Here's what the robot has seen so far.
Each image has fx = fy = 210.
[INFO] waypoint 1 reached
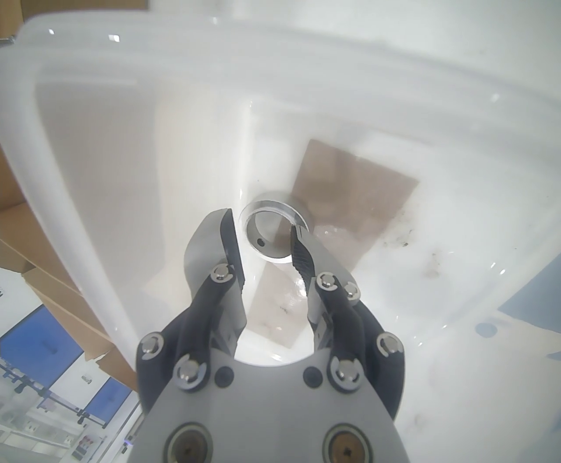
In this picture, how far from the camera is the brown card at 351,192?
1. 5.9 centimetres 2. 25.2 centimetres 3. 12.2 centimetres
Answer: 3
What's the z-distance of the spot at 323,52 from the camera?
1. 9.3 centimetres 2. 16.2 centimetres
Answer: 1
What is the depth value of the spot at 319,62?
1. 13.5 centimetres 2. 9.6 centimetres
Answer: 2
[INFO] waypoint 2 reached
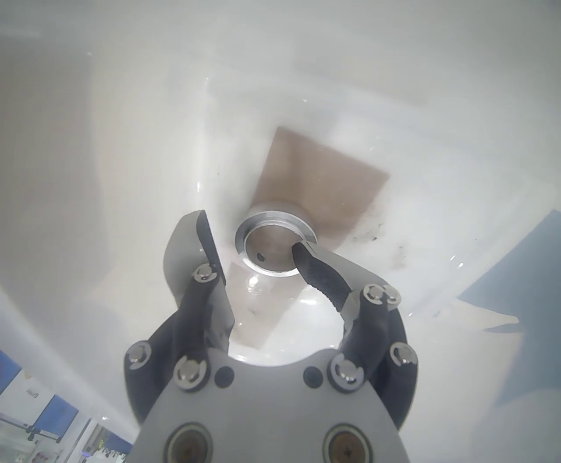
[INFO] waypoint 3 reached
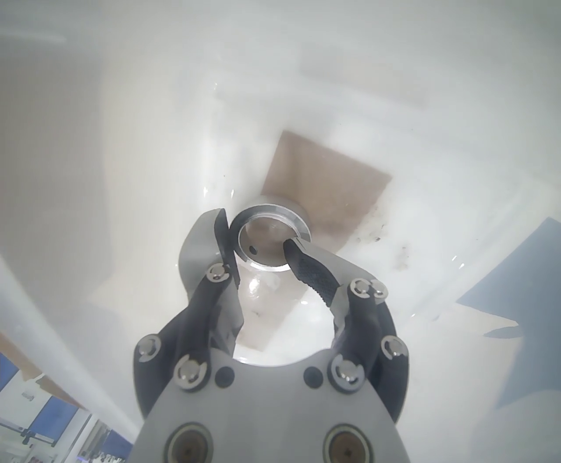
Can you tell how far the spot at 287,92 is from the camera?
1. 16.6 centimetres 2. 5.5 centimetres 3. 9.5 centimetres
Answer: 3
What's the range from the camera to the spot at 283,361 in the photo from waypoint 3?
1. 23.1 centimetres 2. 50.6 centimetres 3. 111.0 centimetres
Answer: 1
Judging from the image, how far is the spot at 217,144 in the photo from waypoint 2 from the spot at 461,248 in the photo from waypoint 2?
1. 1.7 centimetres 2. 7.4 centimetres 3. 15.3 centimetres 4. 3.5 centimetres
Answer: 3
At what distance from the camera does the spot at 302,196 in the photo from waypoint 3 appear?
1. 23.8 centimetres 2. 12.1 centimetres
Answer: 2
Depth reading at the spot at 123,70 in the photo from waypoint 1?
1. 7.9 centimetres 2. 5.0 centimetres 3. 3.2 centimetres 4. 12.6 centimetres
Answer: 4
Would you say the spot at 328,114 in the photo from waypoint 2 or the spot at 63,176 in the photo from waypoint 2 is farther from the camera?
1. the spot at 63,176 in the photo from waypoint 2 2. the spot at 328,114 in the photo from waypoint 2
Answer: 1
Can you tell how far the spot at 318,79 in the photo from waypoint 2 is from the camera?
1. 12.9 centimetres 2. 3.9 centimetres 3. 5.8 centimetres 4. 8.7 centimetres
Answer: 4
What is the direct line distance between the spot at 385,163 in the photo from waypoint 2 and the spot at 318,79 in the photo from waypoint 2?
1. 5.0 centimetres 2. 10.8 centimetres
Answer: 1
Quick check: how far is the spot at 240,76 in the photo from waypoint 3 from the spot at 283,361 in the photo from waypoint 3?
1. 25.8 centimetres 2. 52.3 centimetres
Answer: 1
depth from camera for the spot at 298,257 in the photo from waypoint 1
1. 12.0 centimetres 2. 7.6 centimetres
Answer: 1
